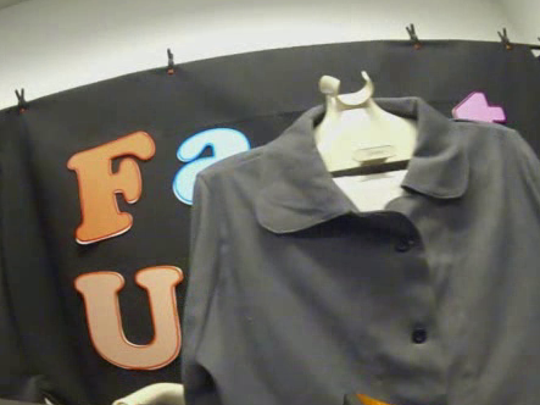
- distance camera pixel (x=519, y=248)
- about 14.0 inches
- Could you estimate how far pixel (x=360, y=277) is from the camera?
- about 14.0 inches
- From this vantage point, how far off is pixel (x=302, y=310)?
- about 13.9 inches
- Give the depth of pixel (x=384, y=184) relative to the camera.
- about 15.8 inches
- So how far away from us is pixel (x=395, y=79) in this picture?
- about 42.1 inches
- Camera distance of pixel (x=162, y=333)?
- about 37.0 inches
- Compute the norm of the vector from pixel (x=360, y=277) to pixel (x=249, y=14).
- about 56.3 inches
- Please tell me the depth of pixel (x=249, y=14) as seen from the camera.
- about 55.5 inches
